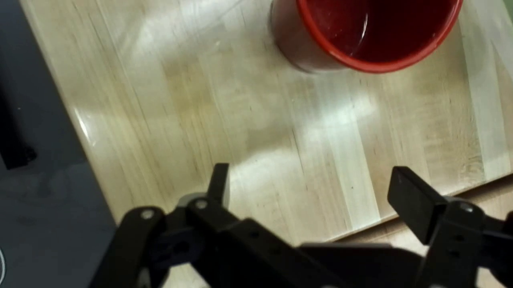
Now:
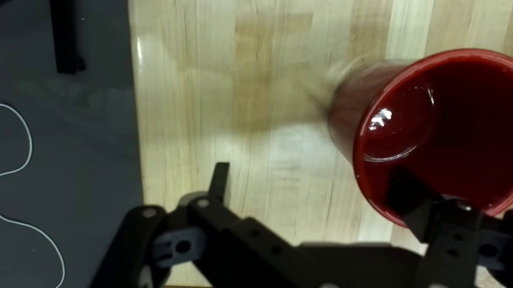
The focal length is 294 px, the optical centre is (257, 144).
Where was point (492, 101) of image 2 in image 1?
out of view
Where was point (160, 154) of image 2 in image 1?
[113, 162]
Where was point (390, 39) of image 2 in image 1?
out of view
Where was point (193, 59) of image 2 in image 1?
[112, 52]
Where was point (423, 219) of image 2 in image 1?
on the gripper
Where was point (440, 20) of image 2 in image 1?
out of view
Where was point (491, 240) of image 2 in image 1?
on the gripper
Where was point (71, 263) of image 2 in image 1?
out of view
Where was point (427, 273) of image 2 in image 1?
on the gripper
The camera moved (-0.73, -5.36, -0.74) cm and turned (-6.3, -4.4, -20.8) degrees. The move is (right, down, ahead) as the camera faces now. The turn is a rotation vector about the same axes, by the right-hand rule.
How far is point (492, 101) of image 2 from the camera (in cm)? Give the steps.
Same point in image 1: out of view, so can't triangulate
Depth by eye ≈ 16.3 cm
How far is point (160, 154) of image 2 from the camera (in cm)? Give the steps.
Same point in image 1: (113, 162)
Lens distortion: small
With the camera's turn undone = (113, 162) rotated by (6.3, 4.4, 20.8) degrees = (147, 83)
Shift in y = 83 - 154 = -71 px
Pixels from centre = 83 - 144 = -61 px
Depth = (focal length · move down - pixels from centre · move ahead) / shift = (294 · (-5.36) - (-61) · (-0.74)) / (-71) = (-1575.84 - 45.14) / (-71) = -1620.98 / (-71) = 22.8 cm
